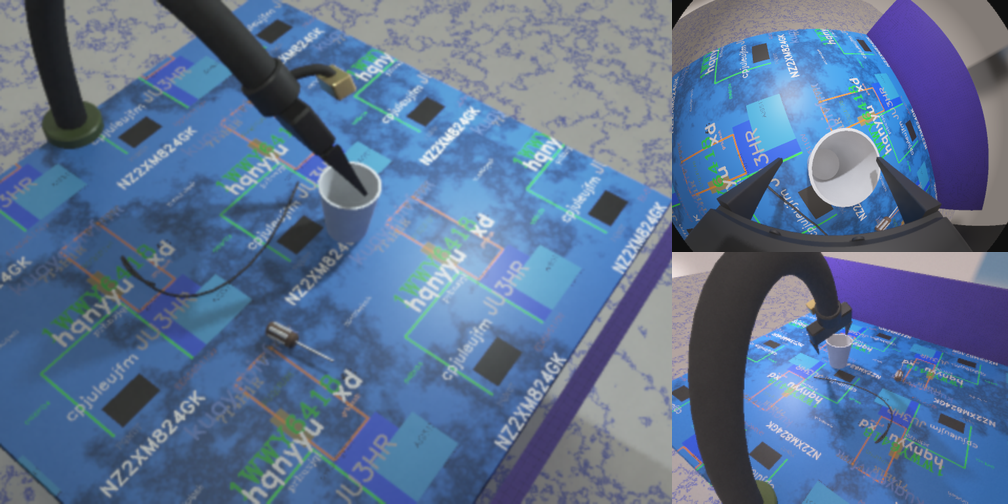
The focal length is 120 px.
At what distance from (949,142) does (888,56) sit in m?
0.375

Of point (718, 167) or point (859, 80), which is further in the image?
point (859, 80)

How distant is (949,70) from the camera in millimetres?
216

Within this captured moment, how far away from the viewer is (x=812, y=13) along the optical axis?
135.5 centimetres

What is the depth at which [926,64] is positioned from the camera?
10.65 inches

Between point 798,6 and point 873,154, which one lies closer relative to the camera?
point 873,154

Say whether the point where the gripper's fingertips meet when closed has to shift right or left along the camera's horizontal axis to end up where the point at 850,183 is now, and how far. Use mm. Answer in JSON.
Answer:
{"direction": "right", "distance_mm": 26}

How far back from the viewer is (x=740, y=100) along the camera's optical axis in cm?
15.6

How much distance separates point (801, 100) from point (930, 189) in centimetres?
51.0

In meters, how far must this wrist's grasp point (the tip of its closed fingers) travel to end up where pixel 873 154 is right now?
0.055

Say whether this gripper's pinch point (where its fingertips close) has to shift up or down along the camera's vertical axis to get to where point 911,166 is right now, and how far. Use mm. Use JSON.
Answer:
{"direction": "down", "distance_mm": 81}

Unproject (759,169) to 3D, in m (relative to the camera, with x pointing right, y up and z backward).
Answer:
(-0.125, -0.067, -0.149)

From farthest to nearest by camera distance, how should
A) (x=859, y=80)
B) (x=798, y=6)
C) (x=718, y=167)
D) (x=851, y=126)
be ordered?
(x=798, y=6) > (x=859, y=80) > (x=851, y=126) > (x=718, y=167)

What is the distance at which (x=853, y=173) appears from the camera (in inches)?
6.45

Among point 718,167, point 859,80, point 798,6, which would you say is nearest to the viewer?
point 718,167

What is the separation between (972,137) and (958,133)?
0.177ft

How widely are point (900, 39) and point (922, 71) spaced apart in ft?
0.443

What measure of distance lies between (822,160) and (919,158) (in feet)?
1.026

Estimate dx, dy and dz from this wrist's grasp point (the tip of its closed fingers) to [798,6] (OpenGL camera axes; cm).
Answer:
(-72.7, 219.7, -118.1)

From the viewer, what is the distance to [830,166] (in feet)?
0.639

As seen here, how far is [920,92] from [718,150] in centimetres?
53.2

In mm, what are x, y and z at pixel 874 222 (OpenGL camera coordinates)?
(77, -216, -202)

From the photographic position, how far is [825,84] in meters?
0.236

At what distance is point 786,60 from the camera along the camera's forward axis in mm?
212

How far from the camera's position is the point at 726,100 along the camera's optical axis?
0.144 metres

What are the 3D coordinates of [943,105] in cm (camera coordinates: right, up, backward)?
(32.3, 6.4, -27.1)

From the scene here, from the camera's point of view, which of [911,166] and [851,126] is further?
[911,166]
